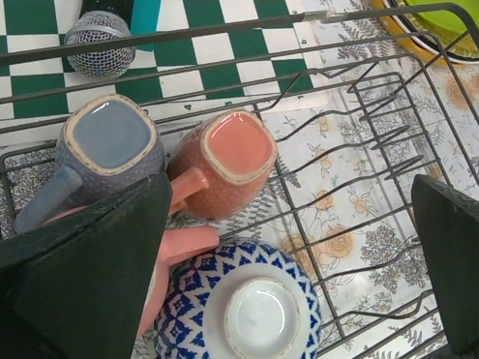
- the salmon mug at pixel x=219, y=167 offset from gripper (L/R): Left: 4.1cm
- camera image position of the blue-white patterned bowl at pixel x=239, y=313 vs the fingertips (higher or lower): Lower
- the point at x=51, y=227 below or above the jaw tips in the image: Below
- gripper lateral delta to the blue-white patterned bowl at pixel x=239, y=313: Left: 3.0cm
